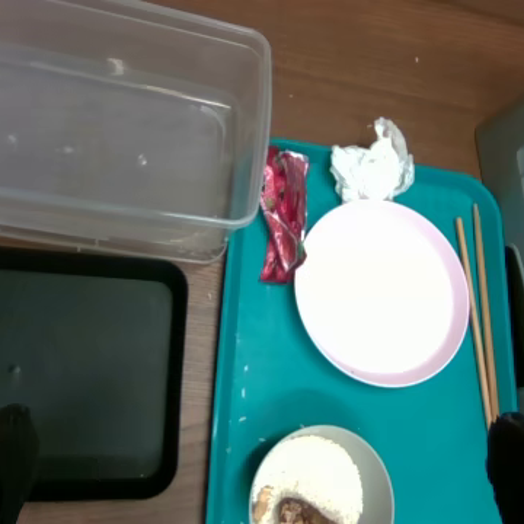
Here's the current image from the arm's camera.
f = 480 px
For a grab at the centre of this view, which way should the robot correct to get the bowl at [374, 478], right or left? right
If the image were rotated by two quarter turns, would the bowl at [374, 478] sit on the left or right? left
